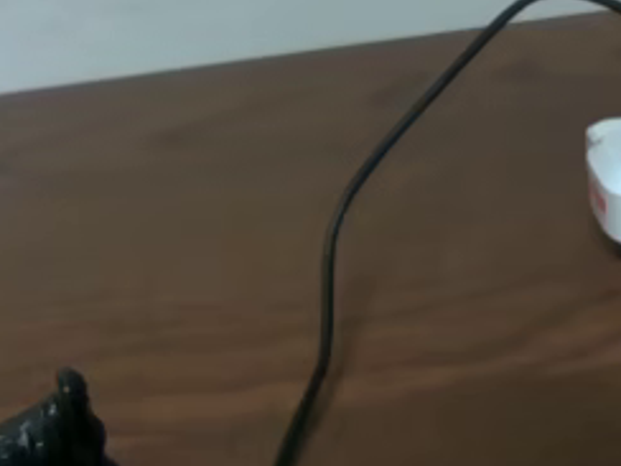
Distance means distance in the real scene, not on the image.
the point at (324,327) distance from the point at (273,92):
258 mm
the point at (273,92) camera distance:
568 mm
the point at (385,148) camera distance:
470 mm
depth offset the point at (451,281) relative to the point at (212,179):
-121 mm
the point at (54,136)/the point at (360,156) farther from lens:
The point at (54,136)
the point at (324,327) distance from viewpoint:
348 mm
